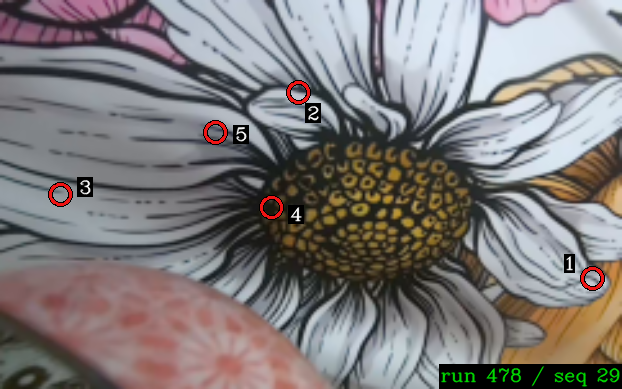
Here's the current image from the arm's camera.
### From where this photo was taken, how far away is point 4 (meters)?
0.207

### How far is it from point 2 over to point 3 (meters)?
0.104

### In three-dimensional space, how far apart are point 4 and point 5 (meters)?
0.040

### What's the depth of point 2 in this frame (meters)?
0.183

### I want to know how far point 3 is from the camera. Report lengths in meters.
0.196

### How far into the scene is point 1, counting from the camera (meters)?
0.251

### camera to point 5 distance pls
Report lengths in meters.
0.188

